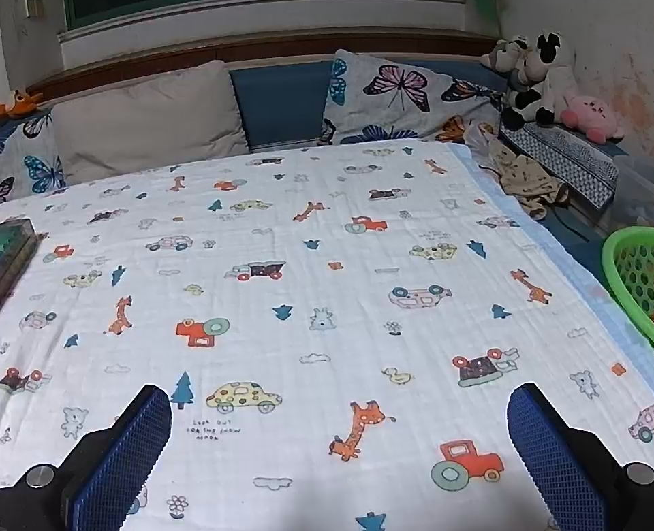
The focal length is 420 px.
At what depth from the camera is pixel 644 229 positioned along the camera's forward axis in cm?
41.1

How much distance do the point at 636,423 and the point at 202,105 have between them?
4.087ft

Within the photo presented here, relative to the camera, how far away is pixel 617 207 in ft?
2.764

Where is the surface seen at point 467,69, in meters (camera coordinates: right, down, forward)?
(0.507, -0.716, 1.347)

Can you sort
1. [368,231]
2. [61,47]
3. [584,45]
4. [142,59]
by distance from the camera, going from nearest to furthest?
[368,231], [584,45], [142,59], [61,47]

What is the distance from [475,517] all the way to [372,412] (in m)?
0.097

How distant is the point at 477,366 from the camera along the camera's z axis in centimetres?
28.7

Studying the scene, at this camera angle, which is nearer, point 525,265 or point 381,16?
point 525,265

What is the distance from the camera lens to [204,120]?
116.0 centimetres

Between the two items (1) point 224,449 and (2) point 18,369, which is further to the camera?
(2) point 18,369

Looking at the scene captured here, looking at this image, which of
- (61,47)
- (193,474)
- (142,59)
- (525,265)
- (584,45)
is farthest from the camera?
(61,47)

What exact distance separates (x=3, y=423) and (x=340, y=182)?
1.569 feet

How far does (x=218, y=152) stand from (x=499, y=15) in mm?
1412

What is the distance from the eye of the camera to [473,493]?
0.675 feet

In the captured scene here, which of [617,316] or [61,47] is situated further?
[61,47]

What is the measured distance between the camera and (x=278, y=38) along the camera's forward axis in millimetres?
1459

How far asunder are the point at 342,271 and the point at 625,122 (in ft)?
3.987

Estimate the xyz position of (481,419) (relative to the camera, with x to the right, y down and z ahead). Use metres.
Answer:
(0.101, 0.101, 0.249)

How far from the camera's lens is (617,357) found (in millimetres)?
277

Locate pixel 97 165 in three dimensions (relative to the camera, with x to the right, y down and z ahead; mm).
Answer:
(-690, -301, 1105)

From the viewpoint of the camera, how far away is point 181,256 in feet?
1.384

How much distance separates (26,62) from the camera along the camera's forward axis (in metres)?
1.273

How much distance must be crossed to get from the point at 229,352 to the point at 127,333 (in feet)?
0.329
